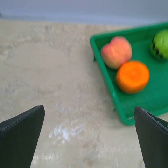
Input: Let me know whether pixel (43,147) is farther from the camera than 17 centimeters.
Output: Yes
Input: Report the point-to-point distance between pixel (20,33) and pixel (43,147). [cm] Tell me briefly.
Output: Straight line: 33.7 centimeters.
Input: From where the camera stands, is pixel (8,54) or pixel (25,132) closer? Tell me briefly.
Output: Pixel (25,132), it seems.
